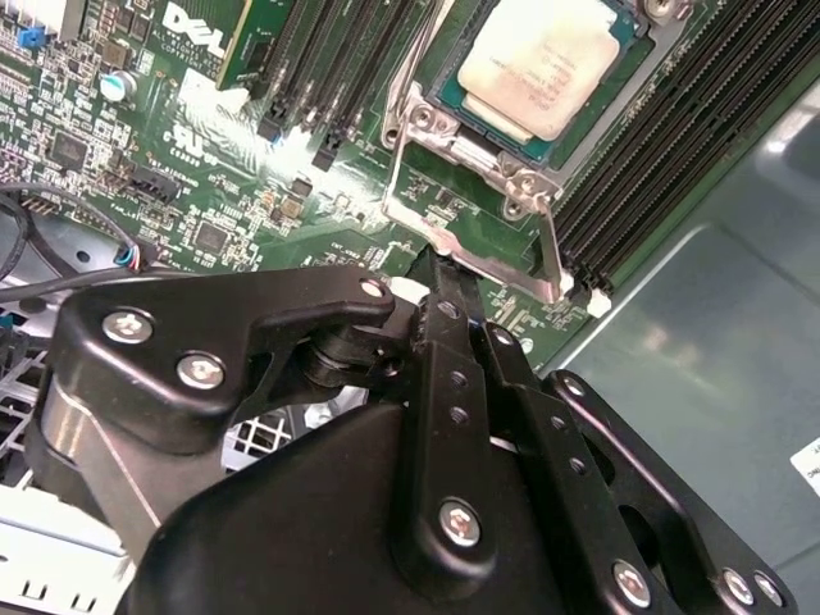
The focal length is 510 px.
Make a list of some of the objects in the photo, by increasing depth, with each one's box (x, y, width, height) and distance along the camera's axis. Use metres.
1. blue connector: [18, 27, 29, 23], 0.163 m
2. black computer chip: [117, 6, 18, 26], 0.165 m
3. black computer chip: [131, 15, 20, 27], 0.166 m
4. black memory slot: [556, 0, 218, 245], 0.169 m
5. black memory slot: [251, 0, 62, 99], 0.170 m
6. black memory slot: [269, 0, 78, 123], 0.171 m
7. black memory slot: [304, 0, 78, 128], 0.178 m
8. black memory slot: [598, 31, 222, 244], 0.181 m
9. black memory slot: [313, 0, 103, 170], 0.182 m
10. green motherboard: [0, 0, 743, 369], 0.187 m
11. black computer chip: [49, 132, 39, 40], 0.188 m
12. black memory slot: [561, 3, 233, 261], 0.190 m
13. black cable: [0, 182, 138, 65], 0.194 m
14. black cable: [0, 268, 196, 37], 0.203 m
15. black cable: [26, 211, 52, 67], 0.205 m
16. black computer chip: [193, 222, 35, 32], 0.209 m

